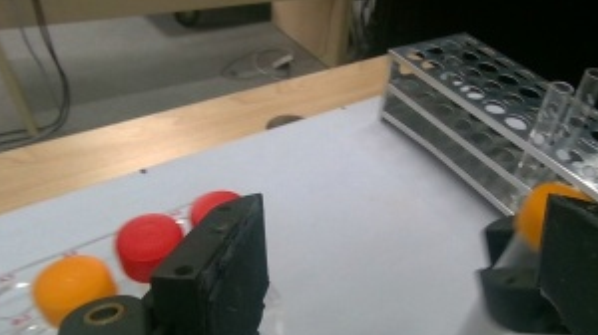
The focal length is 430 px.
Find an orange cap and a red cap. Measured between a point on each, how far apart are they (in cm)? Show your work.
Orange cap: at (72, 282), depth ~ 12.7 cm
Red cap: at (148, 238), depth ~ 13.5 cm
Difference in the image plane ~ 2.3 cm
Depth difference = 13.5 - 12.7 = 0.8 cm
Total distance = sqrt(difference in the image plane**2 + depth difference**2) = sqrt(2.3**2 + 0.8**2) = 2.4 cm
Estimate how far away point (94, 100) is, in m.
1.549
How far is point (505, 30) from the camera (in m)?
1.134
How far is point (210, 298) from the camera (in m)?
0.070
